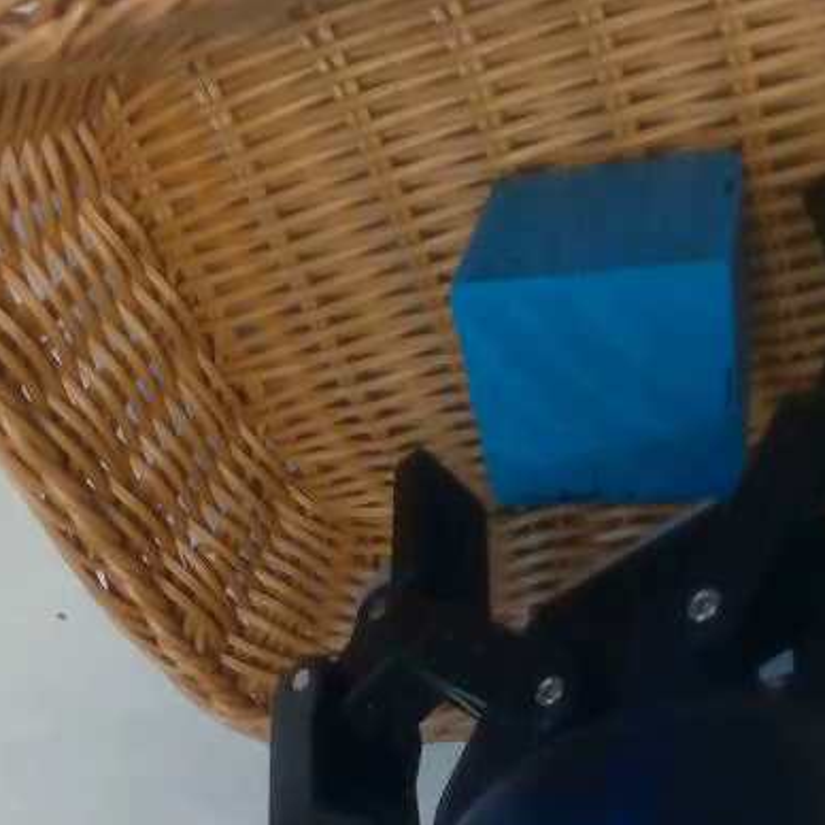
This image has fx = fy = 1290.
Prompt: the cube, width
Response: Somewhere near 0.050 m.

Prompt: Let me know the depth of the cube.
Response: Looks like 0.227 m.

